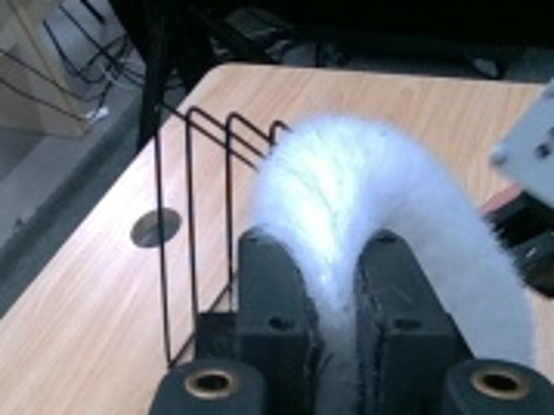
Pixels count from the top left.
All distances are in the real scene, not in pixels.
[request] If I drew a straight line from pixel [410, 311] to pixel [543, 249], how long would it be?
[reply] Approx. 0.7 ft.
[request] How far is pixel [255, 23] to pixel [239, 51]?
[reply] Approx. 1.0 ft.
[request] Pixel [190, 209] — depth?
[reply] Approx. 1.9 ft.
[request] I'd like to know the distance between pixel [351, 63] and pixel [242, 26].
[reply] Approx. 1.1 ft.
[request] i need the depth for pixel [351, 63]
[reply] Approx. 6.0 ft.
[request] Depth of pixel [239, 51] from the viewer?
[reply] Approx. 5.3 ft.
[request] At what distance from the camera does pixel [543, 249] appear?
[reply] Approx. 0.9 ft.
